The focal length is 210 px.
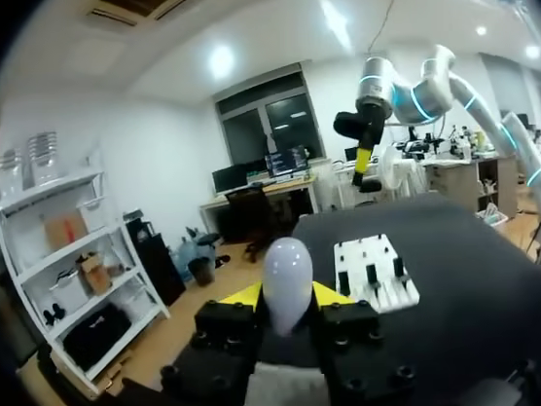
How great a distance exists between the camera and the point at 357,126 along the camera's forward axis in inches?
15.22

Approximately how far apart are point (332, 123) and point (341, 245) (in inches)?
104.04

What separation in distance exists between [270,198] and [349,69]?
89.63 inches

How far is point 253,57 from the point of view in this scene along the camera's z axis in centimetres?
220.2

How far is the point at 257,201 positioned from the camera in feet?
7.018

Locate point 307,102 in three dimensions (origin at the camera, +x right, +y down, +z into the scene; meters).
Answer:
(0.557, -1.563, 2.878)

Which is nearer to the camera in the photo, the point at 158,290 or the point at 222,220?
the point at 158,290

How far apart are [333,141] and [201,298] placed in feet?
8.685

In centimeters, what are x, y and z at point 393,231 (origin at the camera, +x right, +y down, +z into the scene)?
(37.6, 8.6, 54.3)

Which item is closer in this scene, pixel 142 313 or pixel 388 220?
pixel 388 220

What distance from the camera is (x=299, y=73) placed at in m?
2.765

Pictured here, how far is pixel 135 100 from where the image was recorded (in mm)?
1966

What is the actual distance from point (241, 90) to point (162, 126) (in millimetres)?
1450

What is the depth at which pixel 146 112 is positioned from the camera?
7.029 feet

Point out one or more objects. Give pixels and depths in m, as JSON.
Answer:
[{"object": "rounded case", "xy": [288, 278], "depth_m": 0.087}]

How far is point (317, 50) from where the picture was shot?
221.8 centimetres

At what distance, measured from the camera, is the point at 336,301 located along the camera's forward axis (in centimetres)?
8.5

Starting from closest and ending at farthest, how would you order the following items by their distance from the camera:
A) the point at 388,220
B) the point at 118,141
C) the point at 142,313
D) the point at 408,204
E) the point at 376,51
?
the point at 388,220, the point at 408,204, the point at 142,313, the point at 118,141, the point at 376,51
